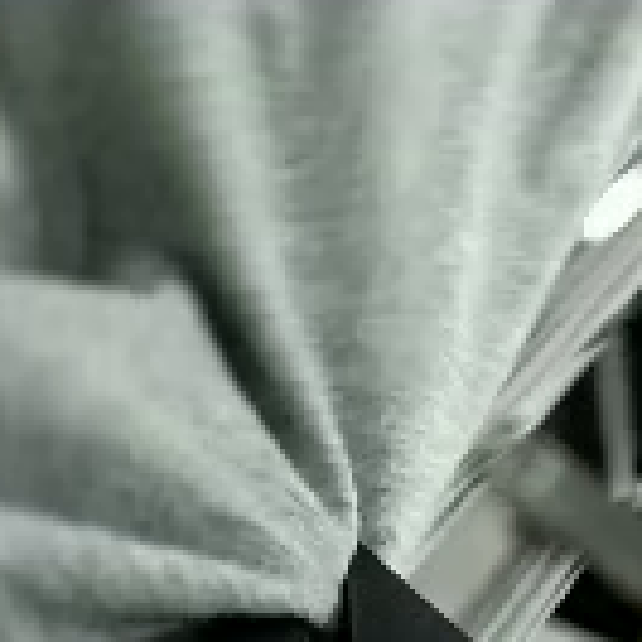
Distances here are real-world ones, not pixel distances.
What's the straight distance from point 634,354 over to point 596,441?
Answer:
about 2.2 in
What's the camera's distance to point 596,441?
Answer:
about 27.1 in
Find the real distance, not the image one, between point 596,330 and point 591,600.
Answer:
about 7.7 in
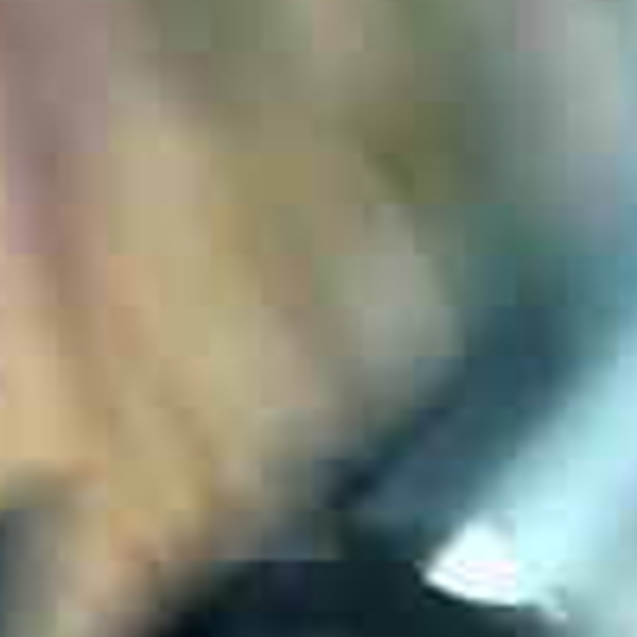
What's the straight distance from point 595,601 over to point 582,493?
Answer:
about 1.9 in
What's the camera's distance to point 627,372?
Answer:
about 29.3 in
Find the real distance, not the image one, between point 480,264 and point 627,372.
Answer:
about 5.3 in
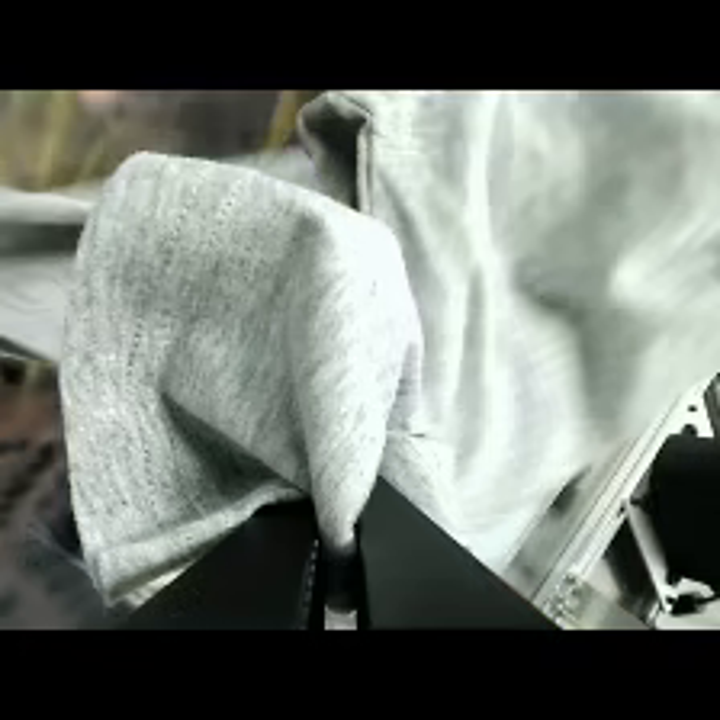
What's the straight distance from point 580,499 over to point 551,589?
Answer:
about 3.4 in
What's the camera's distance to point 551,589?
Answer:
about 24.7 in
Find the real distance, not the image one, between point 43,413 and point 612,605.
Answer:
about 17.9 in
